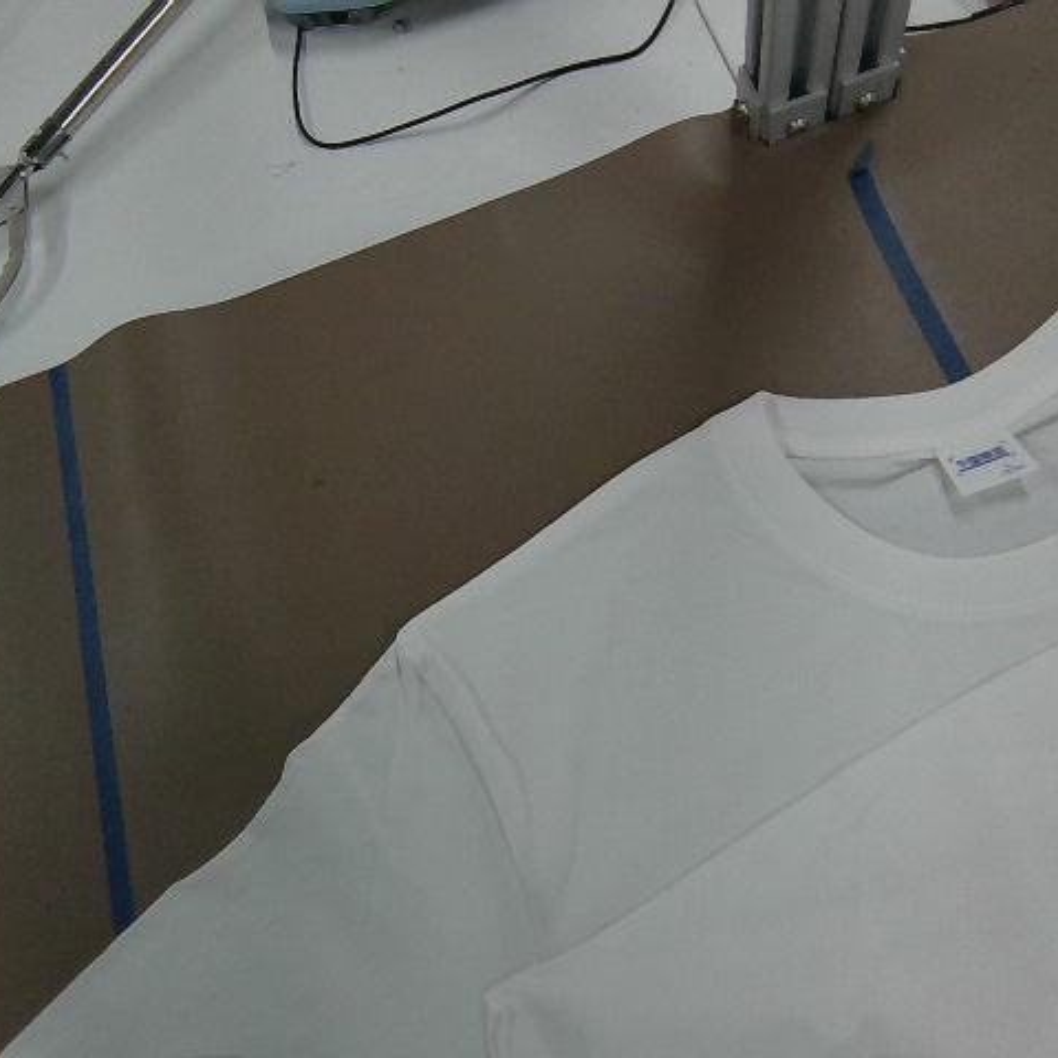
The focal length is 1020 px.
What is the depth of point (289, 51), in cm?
71.3
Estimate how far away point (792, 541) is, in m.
0.413
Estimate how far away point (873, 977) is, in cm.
35.2
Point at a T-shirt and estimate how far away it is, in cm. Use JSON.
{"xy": [783, 594], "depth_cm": 40.7}
